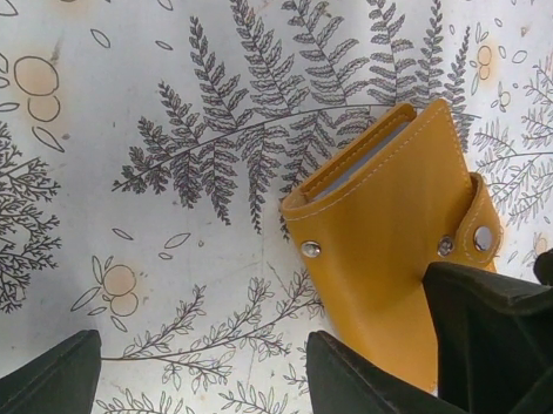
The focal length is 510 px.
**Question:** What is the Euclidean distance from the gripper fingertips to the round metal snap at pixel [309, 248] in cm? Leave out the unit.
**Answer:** 5.1

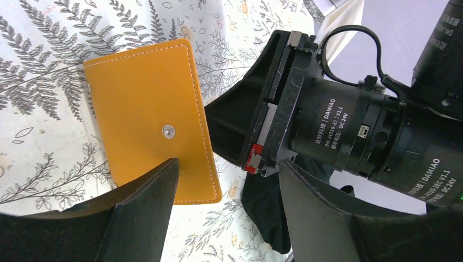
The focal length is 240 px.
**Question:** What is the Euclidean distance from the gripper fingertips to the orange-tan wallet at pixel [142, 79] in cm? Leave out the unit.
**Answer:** 7.3

